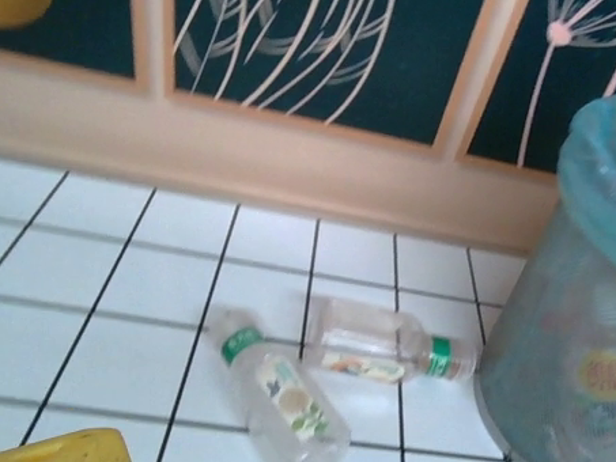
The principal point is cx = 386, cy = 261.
**Question:** position of the green-banded bottle wrt camera, x right, y forward, z up, units centimeters?
**Answer:** (-0.6, 49.5, -8.4)

